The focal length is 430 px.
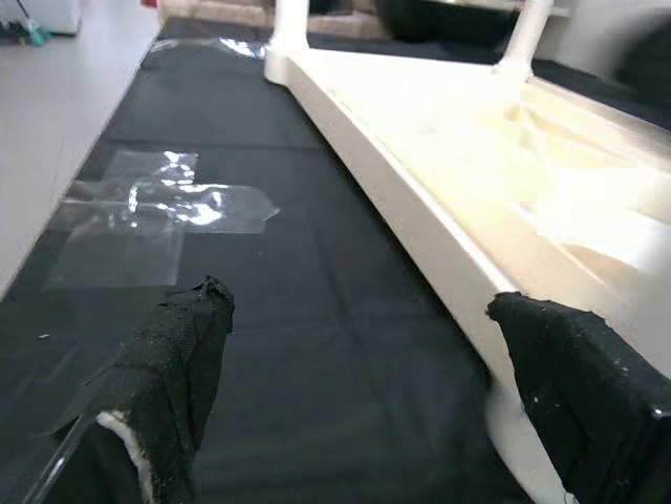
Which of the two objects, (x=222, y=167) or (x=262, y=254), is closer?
(x=262, y=254)

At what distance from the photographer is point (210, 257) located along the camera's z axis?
218 millimetres

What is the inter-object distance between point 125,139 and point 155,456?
304 millimetres

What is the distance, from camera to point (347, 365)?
175 millimetres

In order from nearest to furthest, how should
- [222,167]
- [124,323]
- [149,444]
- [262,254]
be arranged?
[149,444]
[124,323]
[262,254]
[222,167]

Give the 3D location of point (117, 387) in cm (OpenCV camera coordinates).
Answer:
(-3.2, 1.9, 6.1)

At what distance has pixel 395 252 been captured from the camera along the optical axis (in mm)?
242

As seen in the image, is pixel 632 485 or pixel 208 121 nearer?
pixel 632 485

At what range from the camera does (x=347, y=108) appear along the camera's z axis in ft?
1.017

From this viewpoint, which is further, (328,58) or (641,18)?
(641,18)

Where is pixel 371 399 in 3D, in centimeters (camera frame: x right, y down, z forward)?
(1.1, 5.6, 16.4)

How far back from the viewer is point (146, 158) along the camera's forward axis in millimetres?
293

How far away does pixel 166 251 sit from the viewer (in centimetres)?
21.8

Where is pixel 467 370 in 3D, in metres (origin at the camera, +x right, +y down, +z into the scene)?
(0.053, 0.049, 0.181)

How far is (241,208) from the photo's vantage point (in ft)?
0.852

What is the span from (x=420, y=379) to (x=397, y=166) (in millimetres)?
114

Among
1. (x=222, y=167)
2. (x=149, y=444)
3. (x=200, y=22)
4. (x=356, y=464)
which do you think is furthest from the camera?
(x=200, y=22)

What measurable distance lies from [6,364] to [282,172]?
19.5 centimetres

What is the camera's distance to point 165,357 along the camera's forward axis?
0.068m

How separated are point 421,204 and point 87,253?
0.165 metres

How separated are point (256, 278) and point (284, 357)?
0.051 meters

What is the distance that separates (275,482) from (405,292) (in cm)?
11.0

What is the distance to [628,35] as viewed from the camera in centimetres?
80.8
